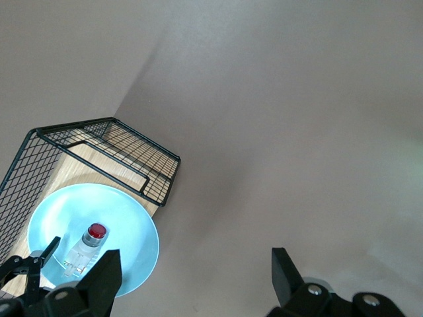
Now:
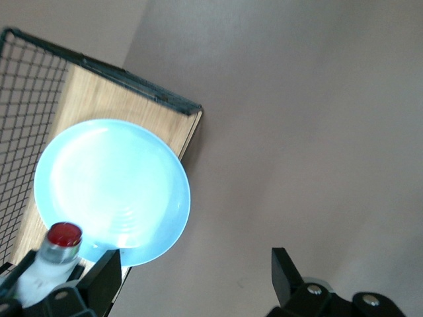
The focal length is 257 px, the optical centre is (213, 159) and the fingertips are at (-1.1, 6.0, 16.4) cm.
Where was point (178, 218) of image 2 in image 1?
[148, 261]
